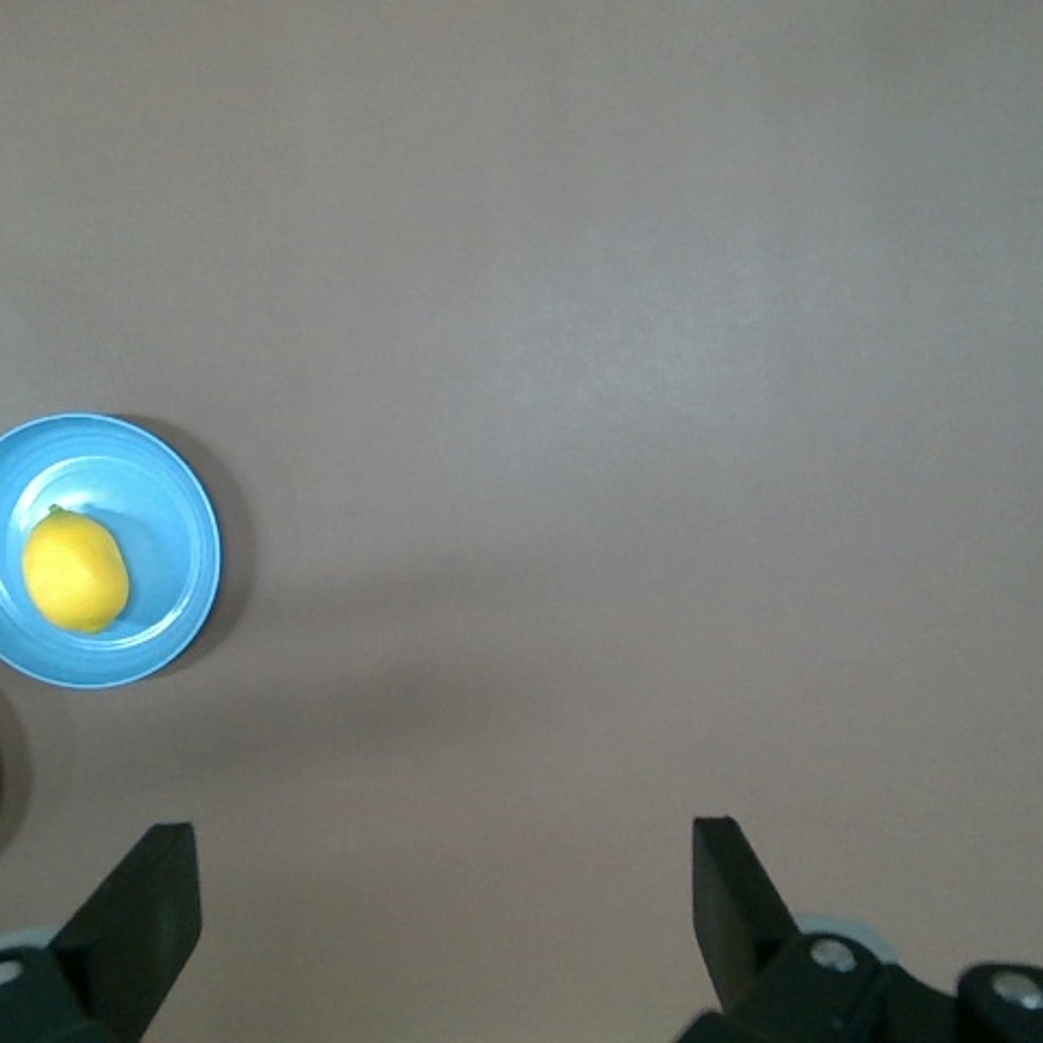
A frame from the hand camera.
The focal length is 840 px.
### If one sentence says the blue plate at pixel 94,466 is not left of centre and another says the blue plate at pixel 94,466 is not right of centre, which sentence is correct, the second or the first?
the second

### In a selfie-style mirrored version of this photo, is the blue plate at pixel 94,466 on the right side?
yes

